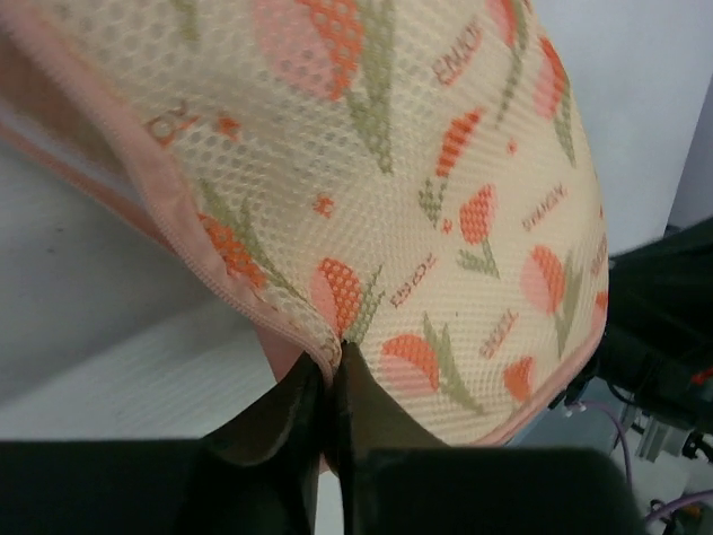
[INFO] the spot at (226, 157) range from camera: 4.7 in
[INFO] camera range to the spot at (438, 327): 6.5 in
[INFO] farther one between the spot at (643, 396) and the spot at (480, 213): The spot at (643, 396)
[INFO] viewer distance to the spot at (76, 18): 4.0 in
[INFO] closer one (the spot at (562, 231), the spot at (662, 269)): The spot at (562, 231)
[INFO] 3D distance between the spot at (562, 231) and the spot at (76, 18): 7.1 in
